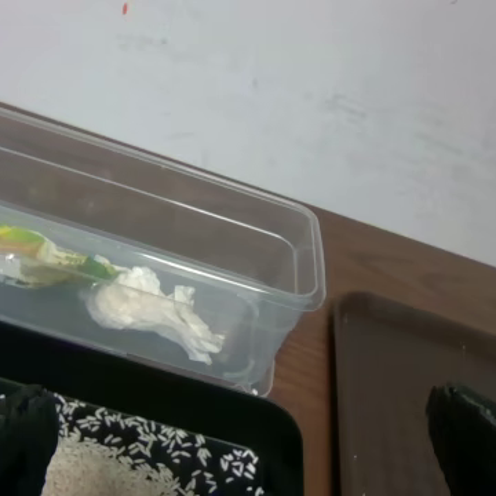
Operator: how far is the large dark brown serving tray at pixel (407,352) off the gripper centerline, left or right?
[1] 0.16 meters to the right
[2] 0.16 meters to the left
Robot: 1
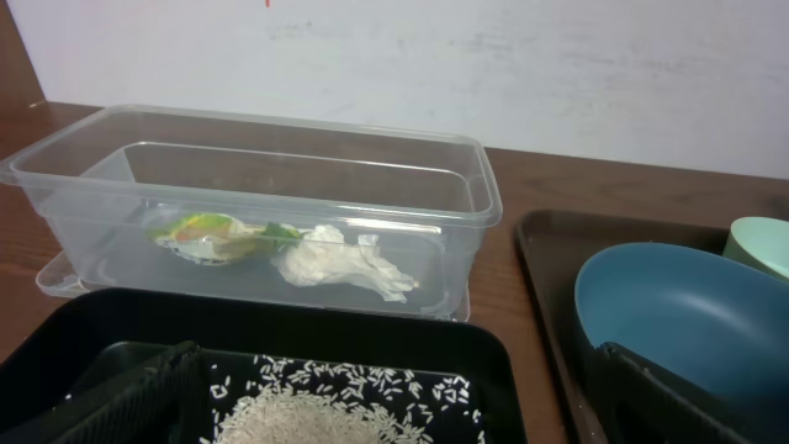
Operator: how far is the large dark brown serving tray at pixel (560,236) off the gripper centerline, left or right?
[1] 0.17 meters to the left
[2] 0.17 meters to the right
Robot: 2
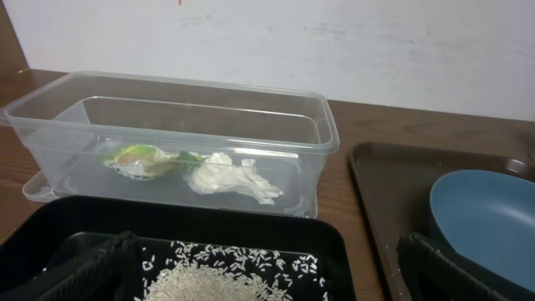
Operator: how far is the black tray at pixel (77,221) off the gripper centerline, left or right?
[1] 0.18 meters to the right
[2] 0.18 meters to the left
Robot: 2
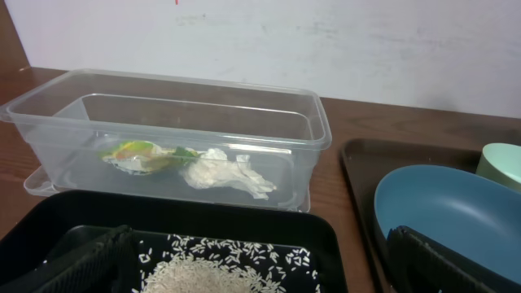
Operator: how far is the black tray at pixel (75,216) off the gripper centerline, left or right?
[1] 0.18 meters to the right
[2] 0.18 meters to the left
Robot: 2
